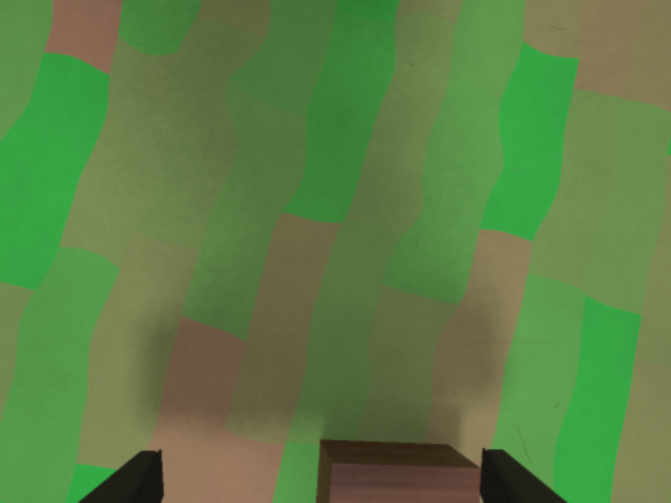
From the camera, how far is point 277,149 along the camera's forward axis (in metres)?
0.201

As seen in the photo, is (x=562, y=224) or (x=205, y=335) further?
(x=562, y=224)

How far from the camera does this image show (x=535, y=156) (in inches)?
8.41

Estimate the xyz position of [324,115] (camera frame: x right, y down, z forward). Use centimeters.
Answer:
(-0.4, -4.6, 20.4)

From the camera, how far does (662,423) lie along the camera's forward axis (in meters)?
0.212

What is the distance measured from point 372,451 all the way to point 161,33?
0.493 ft

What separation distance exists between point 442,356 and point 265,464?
68mm

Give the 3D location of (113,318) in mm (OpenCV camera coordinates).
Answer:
(-70, 21, 190)

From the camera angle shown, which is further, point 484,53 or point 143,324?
point 484,53

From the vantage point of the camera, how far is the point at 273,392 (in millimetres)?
194

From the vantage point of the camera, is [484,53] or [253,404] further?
[484,53]

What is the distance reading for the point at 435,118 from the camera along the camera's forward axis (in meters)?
0.210

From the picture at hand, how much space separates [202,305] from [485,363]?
97 mm

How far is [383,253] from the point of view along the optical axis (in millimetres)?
203

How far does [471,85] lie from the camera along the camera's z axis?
0.212 metres

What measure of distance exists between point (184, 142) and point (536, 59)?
0.128 metres

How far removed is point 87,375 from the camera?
187 millimetres

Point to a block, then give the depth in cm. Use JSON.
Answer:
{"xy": [395, 473], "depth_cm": 16.9}
